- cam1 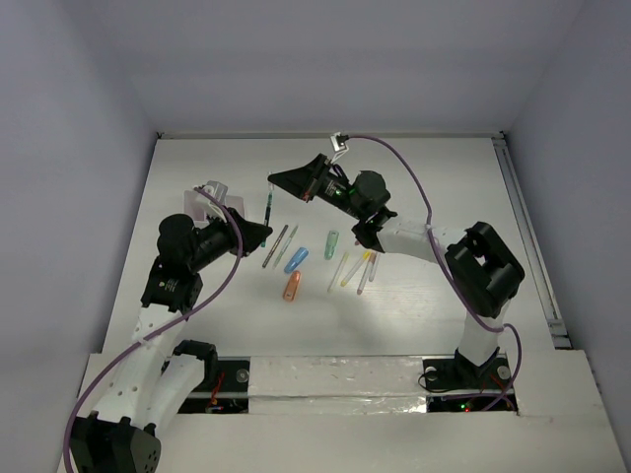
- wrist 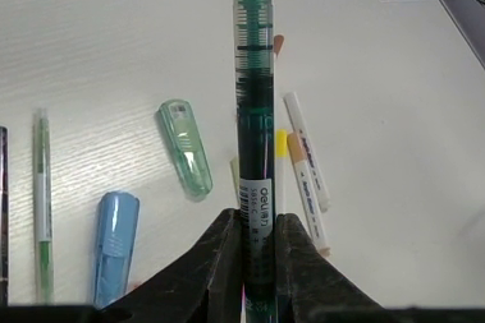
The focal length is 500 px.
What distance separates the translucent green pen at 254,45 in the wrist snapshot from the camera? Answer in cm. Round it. 12
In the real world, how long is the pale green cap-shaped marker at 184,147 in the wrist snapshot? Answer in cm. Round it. 9
